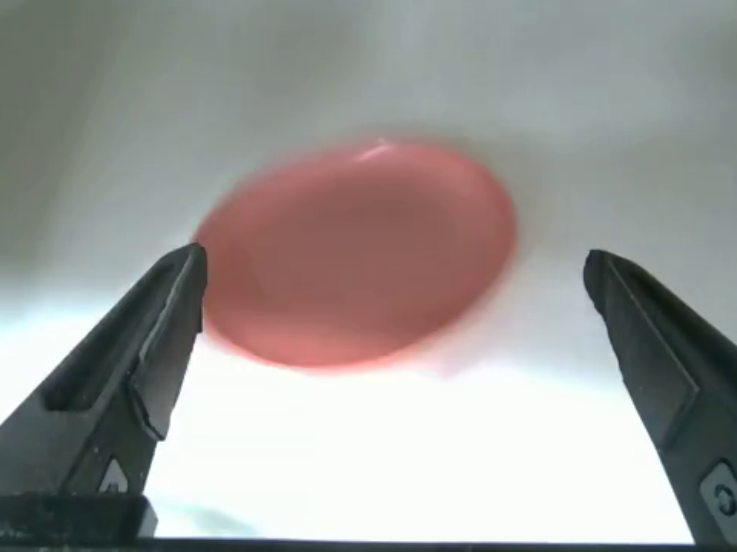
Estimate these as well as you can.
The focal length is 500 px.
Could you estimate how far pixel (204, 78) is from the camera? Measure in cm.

44.6

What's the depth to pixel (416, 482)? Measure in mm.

218

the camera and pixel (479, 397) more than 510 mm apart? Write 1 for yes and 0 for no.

0

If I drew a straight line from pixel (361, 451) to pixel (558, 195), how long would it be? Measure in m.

0.191

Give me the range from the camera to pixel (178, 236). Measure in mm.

328

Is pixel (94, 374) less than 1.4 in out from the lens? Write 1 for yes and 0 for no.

0

